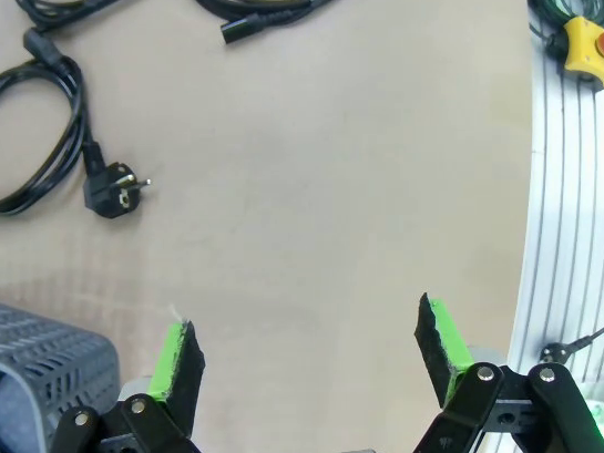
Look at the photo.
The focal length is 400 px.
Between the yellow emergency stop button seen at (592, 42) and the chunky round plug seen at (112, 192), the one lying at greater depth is the yellow emergency stop button.
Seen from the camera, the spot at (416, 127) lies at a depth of 29.0 cm.
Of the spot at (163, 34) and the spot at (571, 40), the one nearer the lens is the spot at (163, 34).
